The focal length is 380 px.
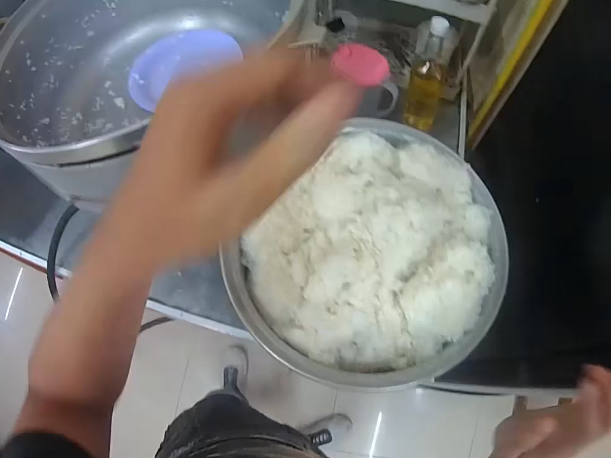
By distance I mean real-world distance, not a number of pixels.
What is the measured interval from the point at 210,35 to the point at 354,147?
0.38 metres

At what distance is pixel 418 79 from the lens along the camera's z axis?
2.141 feet

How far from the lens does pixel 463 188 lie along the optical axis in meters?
0.46

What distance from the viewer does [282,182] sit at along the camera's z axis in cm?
14.4

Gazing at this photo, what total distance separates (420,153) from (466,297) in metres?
0.19

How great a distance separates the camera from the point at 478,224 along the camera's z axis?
0.45 m

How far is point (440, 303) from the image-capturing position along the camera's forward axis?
0.39 meters

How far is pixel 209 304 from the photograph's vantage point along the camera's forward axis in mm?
667

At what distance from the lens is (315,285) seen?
0.41 metres

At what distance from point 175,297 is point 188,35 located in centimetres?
48.7

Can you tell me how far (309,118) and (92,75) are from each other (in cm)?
65.7

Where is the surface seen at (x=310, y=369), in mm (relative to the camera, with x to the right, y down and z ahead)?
(4, 149, 384)

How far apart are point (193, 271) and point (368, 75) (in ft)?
1.57

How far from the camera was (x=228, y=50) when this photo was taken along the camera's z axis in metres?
0.62

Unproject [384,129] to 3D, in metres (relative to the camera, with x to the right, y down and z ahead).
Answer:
(0.110, -0.140, 0.509)

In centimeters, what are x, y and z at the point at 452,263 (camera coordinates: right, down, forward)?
(16.4, 3.8, 40.1)

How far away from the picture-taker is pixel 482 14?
54.6 cm
